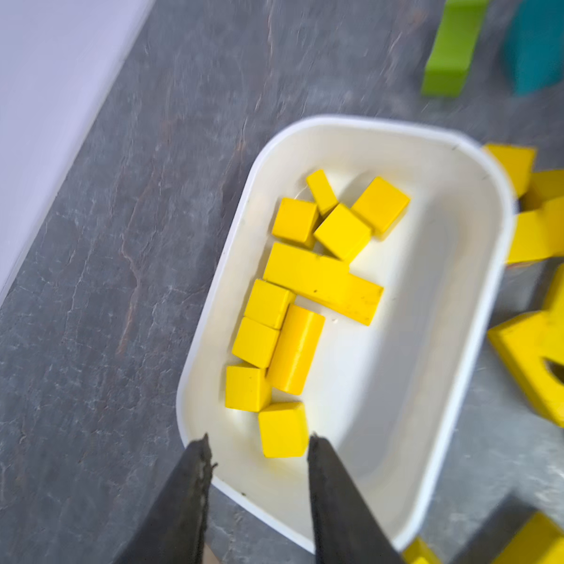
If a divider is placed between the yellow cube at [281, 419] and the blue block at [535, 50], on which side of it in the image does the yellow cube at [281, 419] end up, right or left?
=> Left
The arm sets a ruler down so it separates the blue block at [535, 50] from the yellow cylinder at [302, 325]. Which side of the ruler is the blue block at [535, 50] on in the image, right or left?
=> Right
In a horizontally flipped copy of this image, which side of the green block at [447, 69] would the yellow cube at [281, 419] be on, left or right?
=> Right
